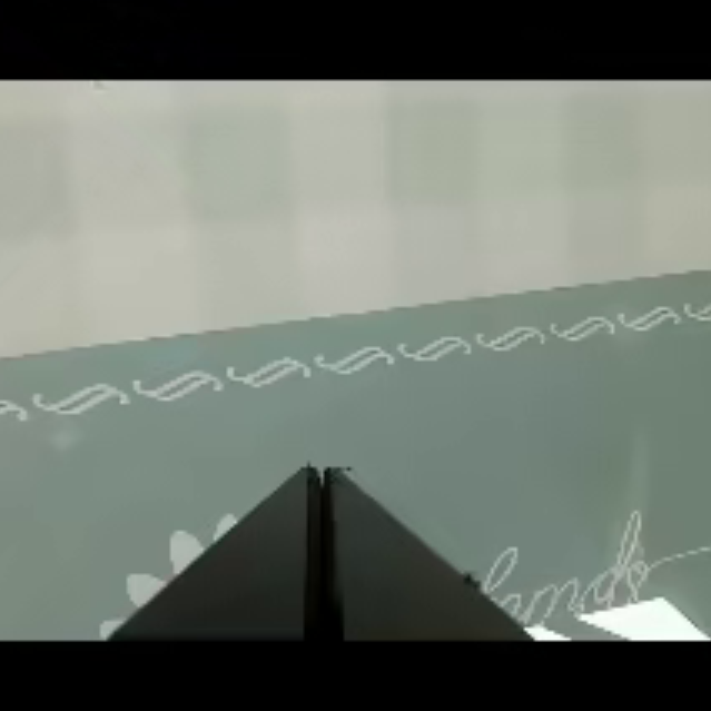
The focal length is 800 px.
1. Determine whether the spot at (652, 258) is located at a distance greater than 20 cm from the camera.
Yes
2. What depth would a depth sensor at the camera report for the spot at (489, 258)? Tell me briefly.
Looks like 33.6 cm.
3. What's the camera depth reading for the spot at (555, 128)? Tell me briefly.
Roughly 33.9 cm.
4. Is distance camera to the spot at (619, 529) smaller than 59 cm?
Yes
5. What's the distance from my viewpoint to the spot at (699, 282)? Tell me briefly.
Estimated at 37.4 cm.
